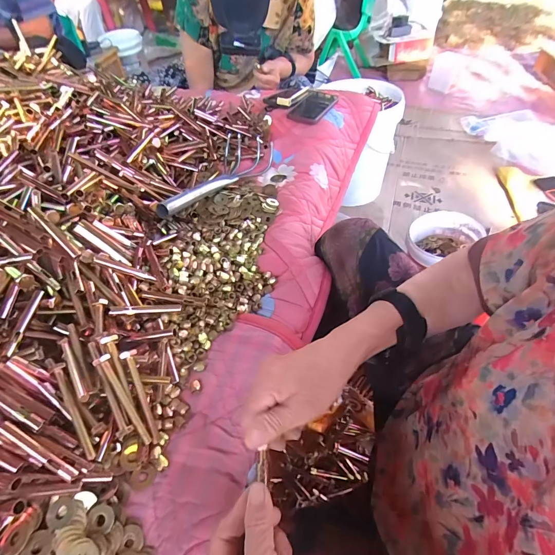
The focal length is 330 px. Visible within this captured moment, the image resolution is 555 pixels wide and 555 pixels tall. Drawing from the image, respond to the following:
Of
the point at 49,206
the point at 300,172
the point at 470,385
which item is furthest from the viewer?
the point at 300,172

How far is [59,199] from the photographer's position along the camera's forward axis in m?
0.446

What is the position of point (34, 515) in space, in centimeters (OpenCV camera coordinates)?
(-22.2, 21.6, 30.3)

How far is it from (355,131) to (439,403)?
73.0 cm

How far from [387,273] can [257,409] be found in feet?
0.973

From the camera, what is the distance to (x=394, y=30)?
2.206 metres

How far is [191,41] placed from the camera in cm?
110.7

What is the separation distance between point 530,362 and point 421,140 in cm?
171.9

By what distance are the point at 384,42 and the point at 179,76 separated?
1696mm

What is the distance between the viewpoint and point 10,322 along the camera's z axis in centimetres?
38.2

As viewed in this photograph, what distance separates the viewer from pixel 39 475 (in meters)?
0.311

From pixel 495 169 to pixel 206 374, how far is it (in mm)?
1583

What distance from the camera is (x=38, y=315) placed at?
0.413 metres

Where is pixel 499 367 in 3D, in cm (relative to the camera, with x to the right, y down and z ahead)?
(17.5, 7.1, 26.3)

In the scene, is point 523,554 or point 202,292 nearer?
point 523,554

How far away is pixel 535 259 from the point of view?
27.2 cm

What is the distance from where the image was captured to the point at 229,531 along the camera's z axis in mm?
254

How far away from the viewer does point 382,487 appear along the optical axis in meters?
0.408

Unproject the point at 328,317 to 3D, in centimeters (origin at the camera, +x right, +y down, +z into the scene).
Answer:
(9.0, 7.0, 58.8)

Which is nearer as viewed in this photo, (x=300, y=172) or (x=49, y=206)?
(x=49, y=206)

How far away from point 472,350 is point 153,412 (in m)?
0.355

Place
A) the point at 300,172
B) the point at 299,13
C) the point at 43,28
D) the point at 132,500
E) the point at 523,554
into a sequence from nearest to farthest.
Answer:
the point at 523,554 → the point at 132,500 → the point at 300,172 → the point at 299,13 → the point at 43,28

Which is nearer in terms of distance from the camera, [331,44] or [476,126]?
[476,126]
